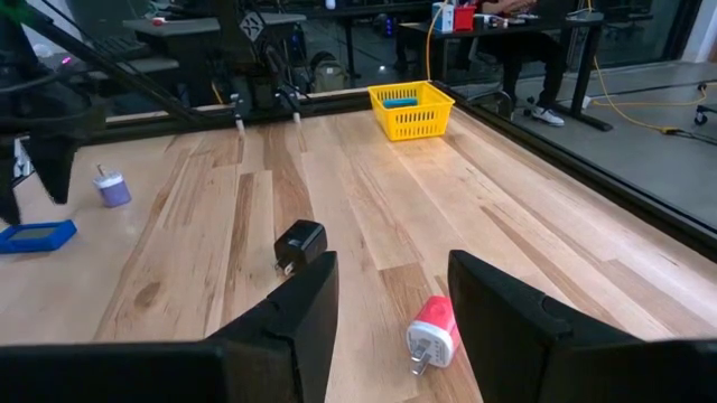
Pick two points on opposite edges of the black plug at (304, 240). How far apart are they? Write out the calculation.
Physical span ≈ 5.5 cm
Edges: (275, 264), (323, 226)
Span in the image = √((323 - 275)² + (264 - 226)²) = 61 px
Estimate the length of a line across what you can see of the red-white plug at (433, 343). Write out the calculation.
Physical span ≈ 3.9 cm
Edges: (426, 304), (438, 366)
Span in the image = √((438 - 426)² + (366 - 304)²) = 63 px
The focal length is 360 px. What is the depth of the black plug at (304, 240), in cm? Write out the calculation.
Distance from the camera = focal length × physical span / span in the image = 360 × 5.5 / 61 = 32.5 cm
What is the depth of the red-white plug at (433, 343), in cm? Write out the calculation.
Distance from the camera = focal length × physical span / span in the image = 360 × 3.9 / 63 = 22.3 cm
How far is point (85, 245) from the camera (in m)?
0.389
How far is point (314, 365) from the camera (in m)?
0.073
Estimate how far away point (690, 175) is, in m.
2.512
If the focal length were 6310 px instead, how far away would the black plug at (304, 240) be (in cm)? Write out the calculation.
Distance from the camera = focal length × physical span / span in the image = 6310 × 5.5 / 61 = 568.9 cm
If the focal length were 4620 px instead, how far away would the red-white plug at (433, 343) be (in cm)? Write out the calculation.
Distance from the camera = focal length × physical span / span in the image = 4620 × 3.9 / 63 = 286.0 cm
